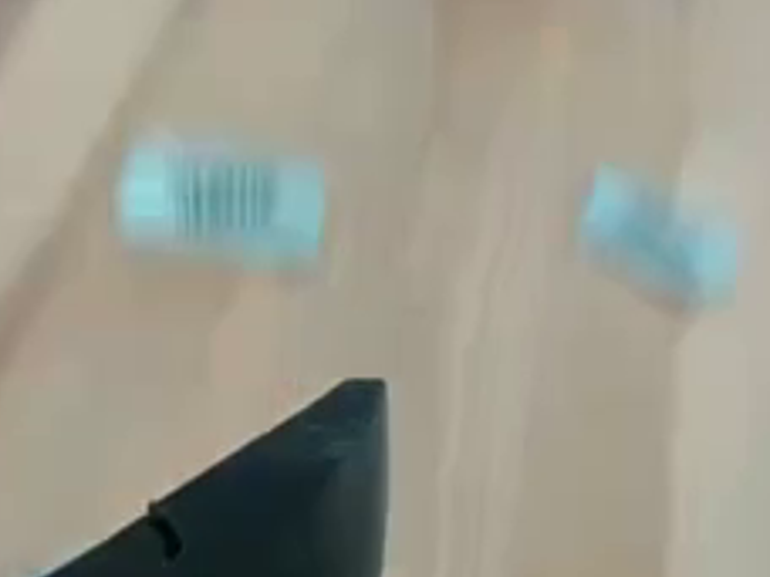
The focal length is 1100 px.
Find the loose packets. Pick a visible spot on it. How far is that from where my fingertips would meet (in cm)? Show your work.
Where the fingertips would meet: at (596, 422), depth ≈ 10.9 cm
Loose packets: at (217, 197), depth ≈ 33.5 cm
Forward = object depth - fingertip depth = 33.5 - 10.9 = 22.6 cm
Right of the fingertips ≈ -9.4 cm
Down from the fingertips ≈ -3.1 cm
Distance = √(forward² + right² + down²) = √(22.6² + (-9.4)² + (-3.1)²) = 24.7 cm
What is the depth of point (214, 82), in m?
0.366
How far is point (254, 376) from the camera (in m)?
0.302
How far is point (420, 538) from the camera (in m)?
0.287
